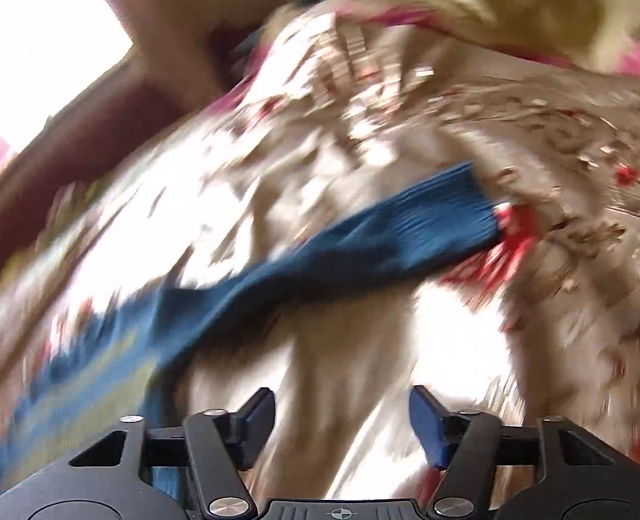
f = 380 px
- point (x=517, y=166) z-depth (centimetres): 27.3
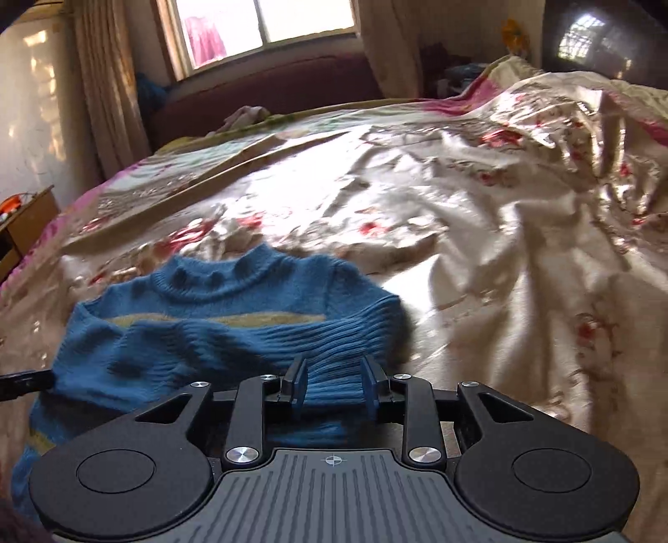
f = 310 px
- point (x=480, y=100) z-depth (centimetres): 77.2
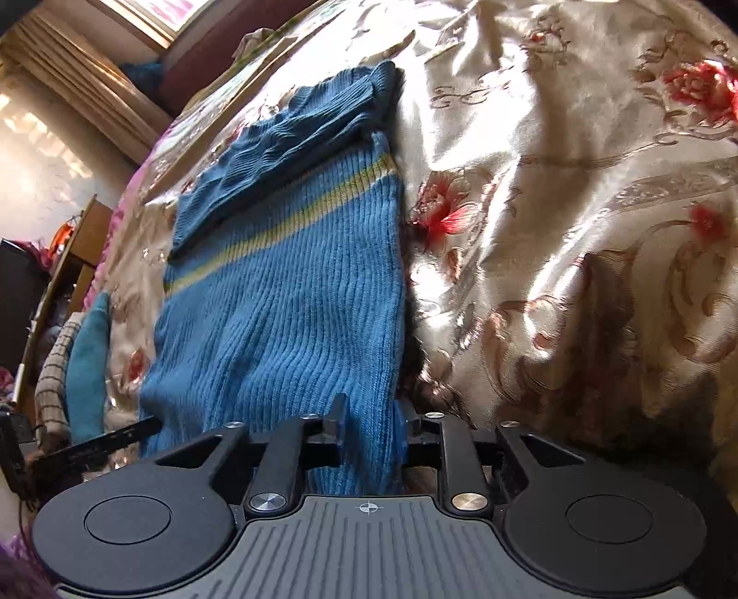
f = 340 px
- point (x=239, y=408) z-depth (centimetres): 19.6
